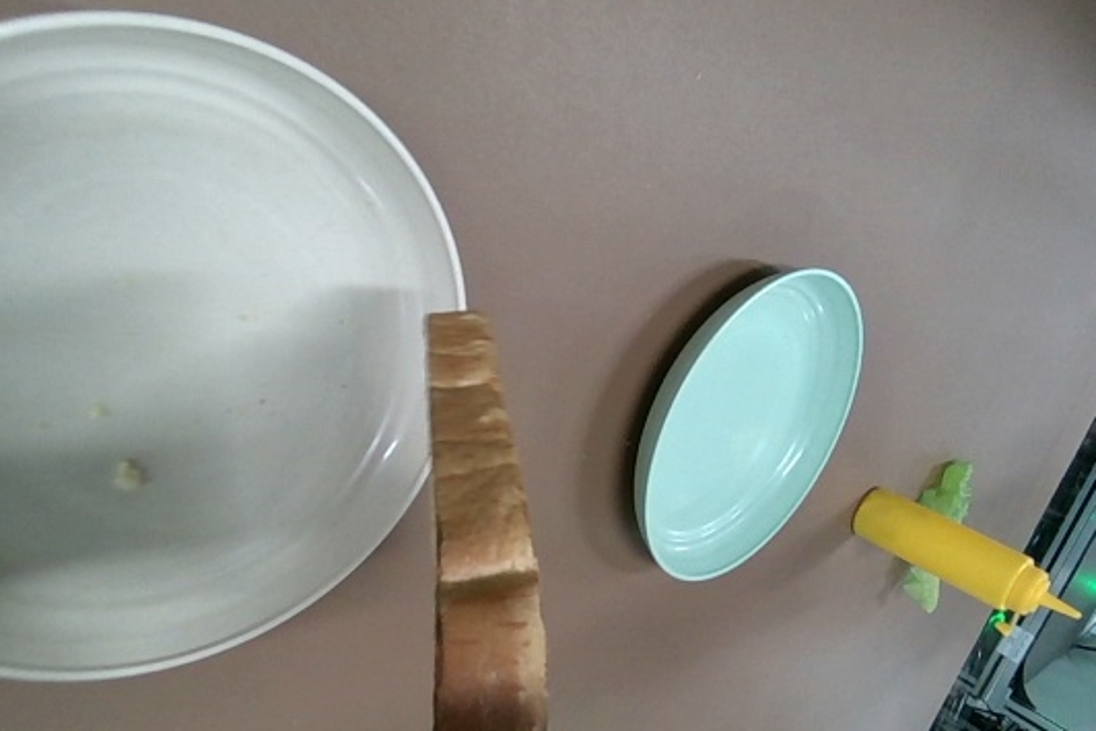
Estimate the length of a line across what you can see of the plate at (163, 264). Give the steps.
Actual size ≈ 19.8 cm
Edges: (167, 19), (167, 666)
Size in pixels = 666 - 19 = 647 px
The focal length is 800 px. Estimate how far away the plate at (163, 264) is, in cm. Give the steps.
Distance from the camera = focal length · actual size / size in pixels = 800 · 19.8 / 647 = 24.5 cm
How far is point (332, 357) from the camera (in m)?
0.288
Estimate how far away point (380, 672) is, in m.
0.387
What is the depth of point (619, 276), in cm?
37.7
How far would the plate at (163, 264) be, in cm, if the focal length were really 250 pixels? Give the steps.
Distance from the camera = focal length · actual size / size in pixels = 250 · 19.8 / 647 = 7.7 cm
